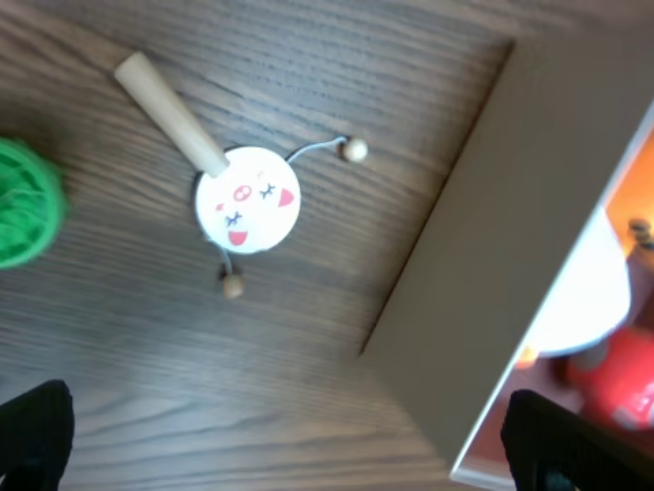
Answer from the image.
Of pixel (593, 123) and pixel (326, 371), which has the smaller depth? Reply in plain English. I'd say pixel (593, 123).
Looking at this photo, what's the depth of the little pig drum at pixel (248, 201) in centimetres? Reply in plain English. Around 20.3 centimetres.
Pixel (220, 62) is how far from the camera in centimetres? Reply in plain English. 19.3 centimetres.
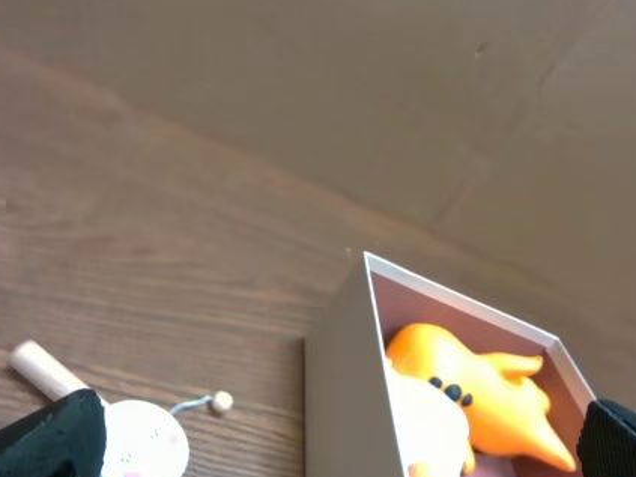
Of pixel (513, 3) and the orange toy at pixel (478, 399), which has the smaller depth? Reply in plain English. I'd say the orange toy at pixel (478, 399).
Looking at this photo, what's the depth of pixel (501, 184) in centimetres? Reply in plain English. Around 68.0 centimetres.
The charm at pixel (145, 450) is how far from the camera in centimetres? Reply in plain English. 24.2 centimetres.
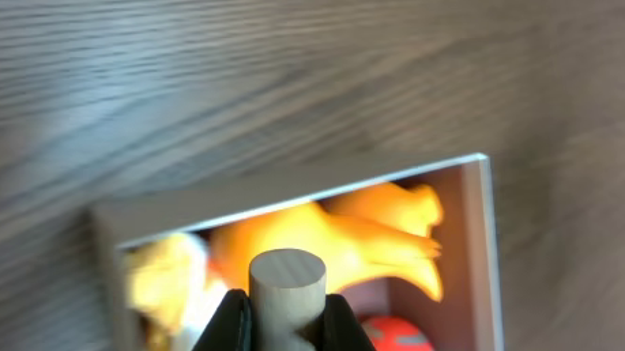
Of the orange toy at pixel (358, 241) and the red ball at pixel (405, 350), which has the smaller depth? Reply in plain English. I'd say the orange toy.
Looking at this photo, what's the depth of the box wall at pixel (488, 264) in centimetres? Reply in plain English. Around 25.4 centimetres.
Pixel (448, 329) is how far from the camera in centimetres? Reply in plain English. 29.0 centimetres.
